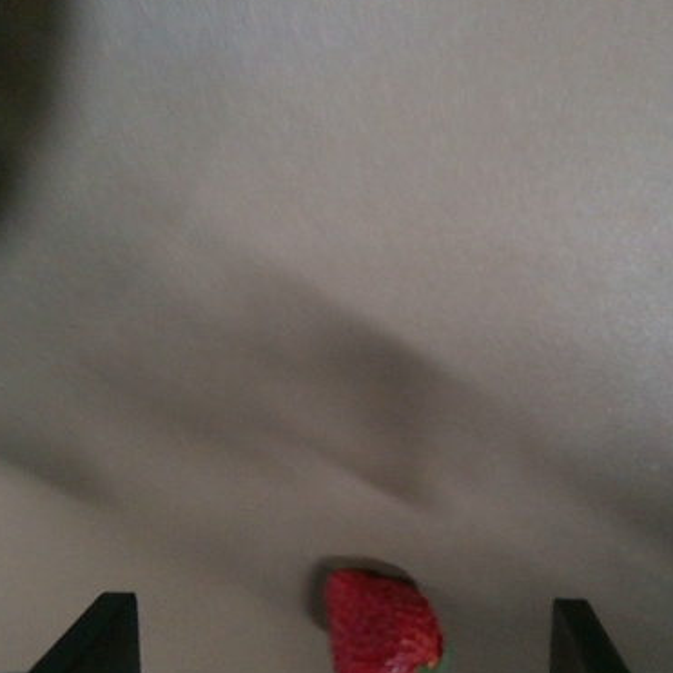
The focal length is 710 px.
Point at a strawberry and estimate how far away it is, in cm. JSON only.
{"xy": [383, 635], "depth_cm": 19.5}
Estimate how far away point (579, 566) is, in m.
0.204
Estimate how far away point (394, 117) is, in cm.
16.7
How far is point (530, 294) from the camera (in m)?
0.180
